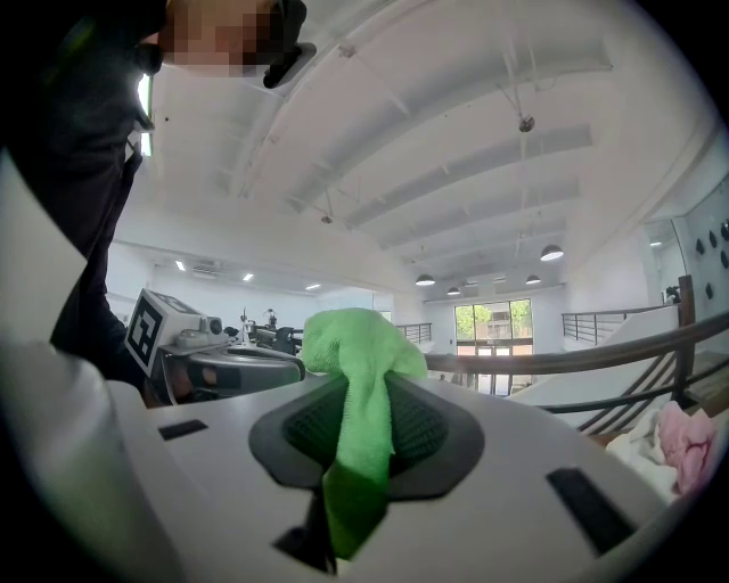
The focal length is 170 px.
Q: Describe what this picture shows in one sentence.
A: A wide-angle view shows a gripper with a green cloth at its tip, inside a bright white hall with a curved ceiling, with a person in dark clothes on the left and pink and white fabric on the right.
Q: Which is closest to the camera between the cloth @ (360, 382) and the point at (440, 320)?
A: the cloth @ (360, 382)
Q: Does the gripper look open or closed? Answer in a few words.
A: Closed on the green cloth.
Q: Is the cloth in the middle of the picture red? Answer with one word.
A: No
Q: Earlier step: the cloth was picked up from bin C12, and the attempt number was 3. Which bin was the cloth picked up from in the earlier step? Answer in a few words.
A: Bin C12
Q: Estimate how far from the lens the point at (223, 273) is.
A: Depth: 4.03 m.
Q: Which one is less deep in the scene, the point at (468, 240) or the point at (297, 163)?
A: It's the point at (297, 163).
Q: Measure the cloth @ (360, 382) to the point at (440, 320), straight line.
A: Straight line: 6.92 m.
